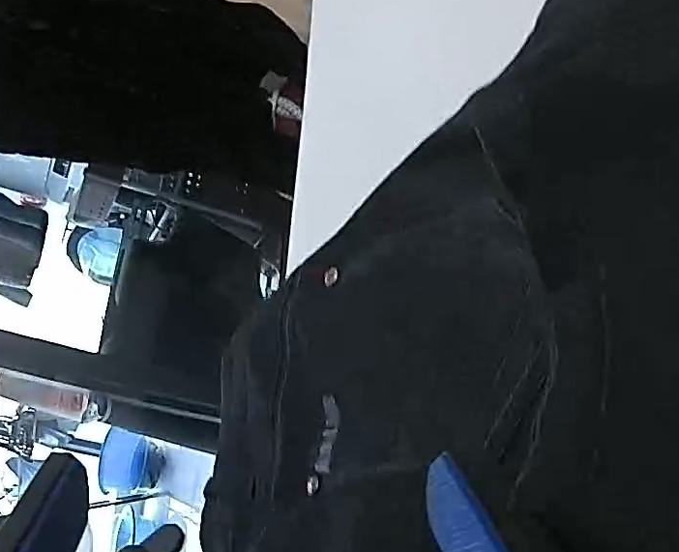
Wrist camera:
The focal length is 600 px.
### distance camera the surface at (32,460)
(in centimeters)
Approximately 209.0 cm.

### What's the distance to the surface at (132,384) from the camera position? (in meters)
Approximately 1.156 m.

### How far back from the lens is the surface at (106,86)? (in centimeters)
Approximately 134.0 cm.

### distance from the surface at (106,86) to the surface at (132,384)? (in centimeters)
Approximately 72.8 cm.

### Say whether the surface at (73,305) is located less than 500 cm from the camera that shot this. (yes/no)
Yes.

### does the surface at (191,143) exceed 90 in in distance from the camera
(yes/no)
No.

